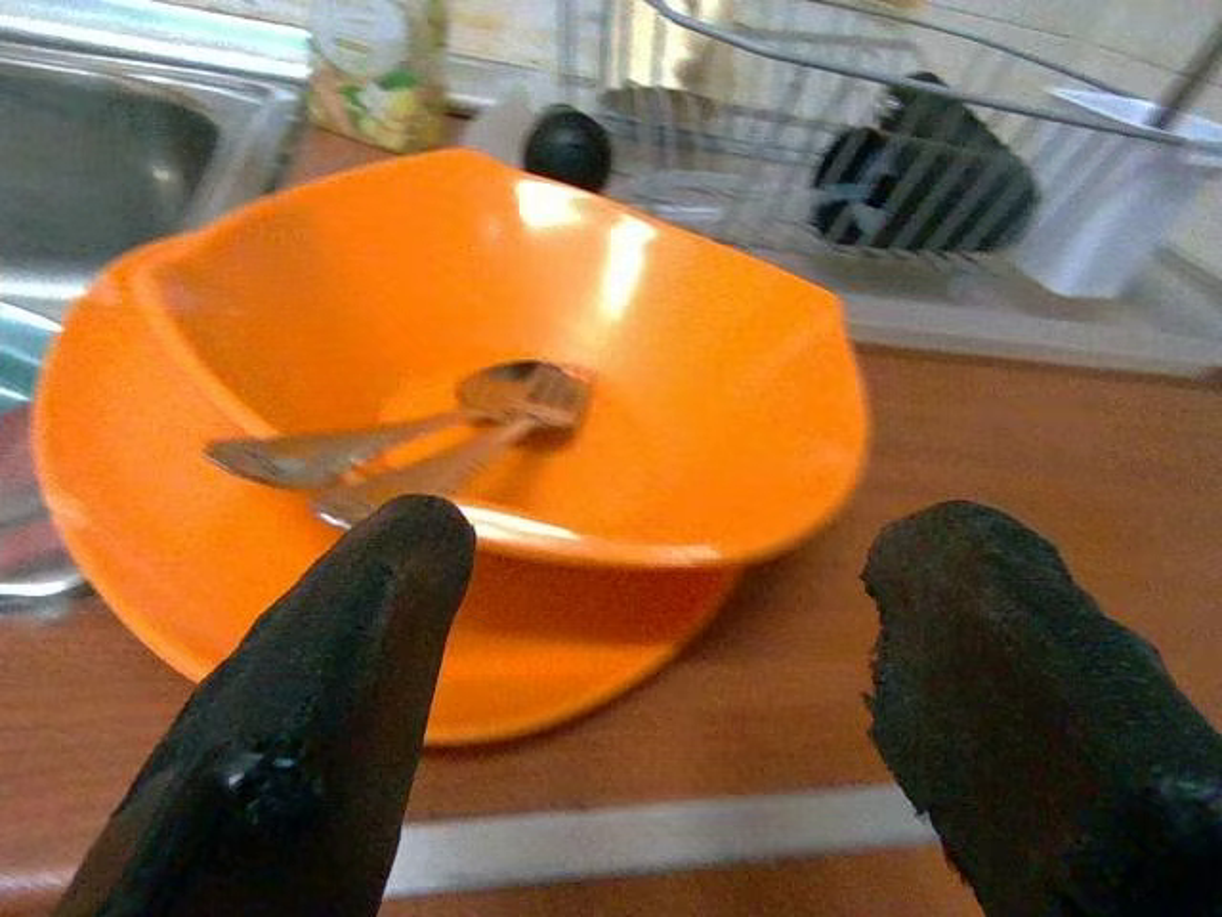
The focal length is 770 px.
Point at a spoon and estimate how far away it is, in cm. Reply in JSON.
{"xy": [302, 459], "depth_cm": 14.5}
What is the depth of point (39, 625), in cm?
18.1
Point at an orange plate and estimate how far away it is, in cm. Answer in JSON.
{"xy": [669, 469], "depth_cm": 25.8}
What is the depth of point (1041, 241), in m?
0.45
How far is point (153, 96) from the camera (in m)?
0.46
